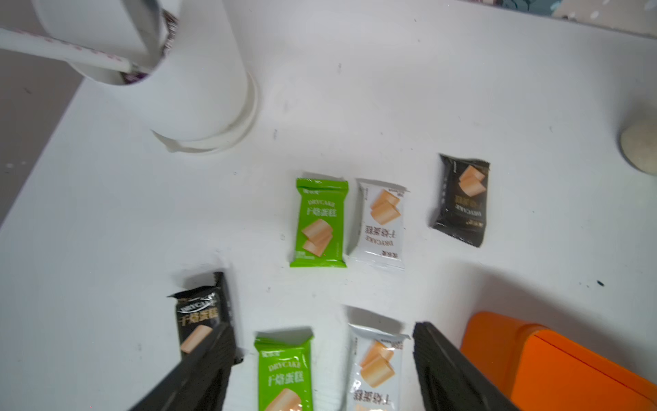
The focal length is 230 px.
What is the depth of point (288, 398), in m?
0.185
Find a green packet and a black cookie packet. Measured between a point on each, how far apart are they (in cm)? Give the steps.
Green packet: pixel (318, 250), depth ≈ 21.6 cm
Black cookie packet: pixel (459, 221), depth ≈ 23.1 cm
Difference in the image plane ≈ 14.4 cm
Depth difference = 23.1 - 21.6 = 1.5 cm
Straight-line distance = √(difference in the image plane² + depth difference²) = √(14.4² + 1.5²) = 14.5 cm
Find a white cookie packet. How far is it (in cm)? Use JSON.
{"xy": [377, 250], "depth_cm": 21.9}
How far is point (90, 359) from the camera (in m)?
0.201
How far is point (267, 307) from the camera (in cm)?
21.6
